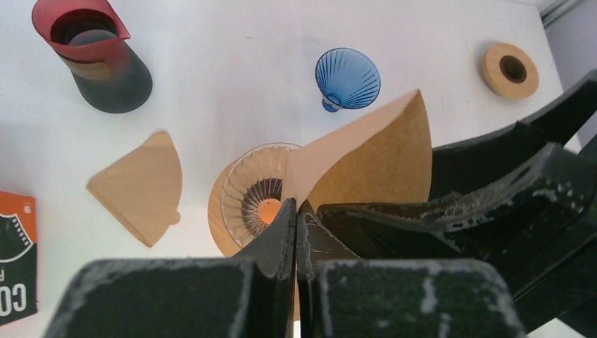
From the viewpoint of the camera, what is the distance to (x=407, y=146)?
145 millimetres

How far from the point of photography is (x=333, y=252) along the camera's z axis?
0.271ft

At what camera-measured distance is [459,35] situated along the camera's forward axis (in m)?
0.608

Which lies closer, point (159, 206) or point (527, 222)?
point (527, 222)

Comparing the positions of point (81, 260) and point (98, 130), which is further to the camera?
point (98, 130)

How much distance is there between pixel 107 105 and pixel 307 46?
31.9 cm

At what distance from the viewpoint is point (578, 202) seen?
0.076m

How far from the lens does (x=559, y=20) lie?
69.0cm

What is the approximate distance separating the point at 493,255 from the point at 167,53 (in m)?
0.489

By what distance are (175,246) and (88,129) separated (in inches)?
7.67

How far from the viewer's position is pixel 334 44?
53.1cm

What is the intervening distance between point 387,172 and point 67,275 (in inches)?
15.47

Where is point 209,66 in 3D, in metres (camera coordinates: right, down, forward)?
(-0.140, -0.160, 0.465)

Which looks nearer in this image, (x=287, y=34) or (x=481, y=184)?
(x=481, y=184)

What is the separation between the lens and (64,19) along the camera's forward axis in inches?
12.47

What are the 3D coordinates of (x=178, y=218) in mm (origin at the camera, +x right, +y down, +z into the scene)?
(-159, 63, 395)

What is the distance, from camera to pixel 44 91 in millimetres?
400

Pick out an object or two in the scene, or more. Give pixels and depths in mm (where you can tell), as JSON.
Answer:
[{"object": "blue dripper", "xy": [348, 74], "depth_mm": 452}, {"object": "dark jug", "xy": [91, 53], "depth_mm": 311}, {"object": "brown paper filter", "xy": [366, 151], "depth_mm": 142}, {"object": "wooden ring", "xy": [510, 69]}, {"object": "spare filter", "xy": [141, 186], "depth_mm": 395}]
